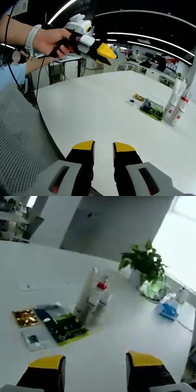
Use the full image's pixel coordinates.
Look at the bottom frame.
Now find how far the spot at column 92, row 276 is from the dark label located at column 33, row 340. (in metres) Reply in plain English. -> The Euclidean distance from the dark label located at column 33, row 340 to the spot at column 92, row 276 measures 0.219 meters.
I need the actual distance from the spot at column 180, row 300 to the spot at column 156, row 340, not the on-screen one. (in metres) Reply in plain English. -> The spot at column 180, row 300 and the spot at column 156, row 340 are 1.124 meters apart.
Along the viewing direction, how far away is the spot at column 5, row 207, in metres? Reply in plain English. -> The distance between the lens and the spot at column 5, row 207 is 2.748 meters.
Find the real distance, not the image one, between the spot at column 19, row 296 and the spot at column 5, row 207. (in metres) Reply in plain English. -> distance from the spot at column 19, row 296 to the spot at column 5, row 207 is roughly 4.042 meters
Depth of the dark label located at column 33, row 340 from the viewer, in metres? Reply in plain English. -> In this image, the depth of the dark label located at column 33, row 340 is roughly 0.300 meters.
